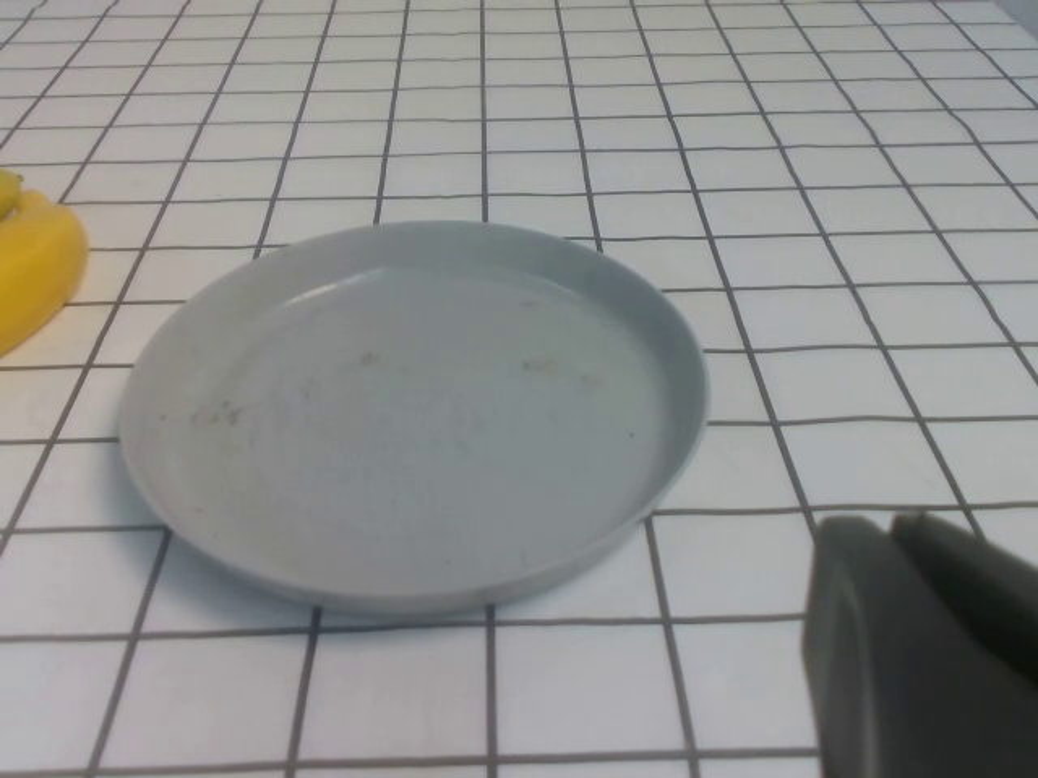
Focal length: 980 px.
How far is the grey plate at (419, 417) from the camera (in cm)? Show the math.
Real size ≈ 18.7 cm
Edges: (120, 418), (704, 418)
Size in the image = 704 − 120 = 584 px
Distance from the camera = focal length × real size ÷ size in the image = 980 × 18.7 ÷ 584 = 31.4 cm
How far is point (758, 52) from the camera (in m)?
0.581
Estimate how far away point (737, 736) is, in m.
0.251
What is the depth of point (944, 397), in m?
0.350
